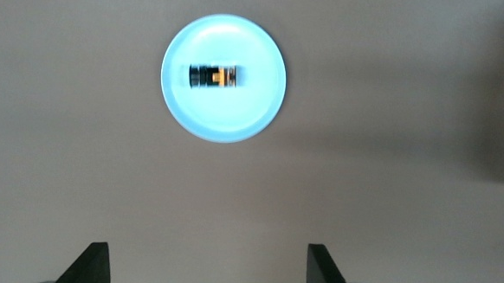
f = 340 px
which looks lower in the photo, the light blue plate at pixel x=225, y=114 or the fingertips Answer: the fingertips
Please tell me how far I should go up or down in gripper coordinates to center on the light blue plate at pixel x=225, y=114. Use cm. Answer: up 6 cm
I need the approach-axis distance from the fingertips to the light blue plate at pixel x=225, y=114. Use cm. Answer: approx. 36 cm
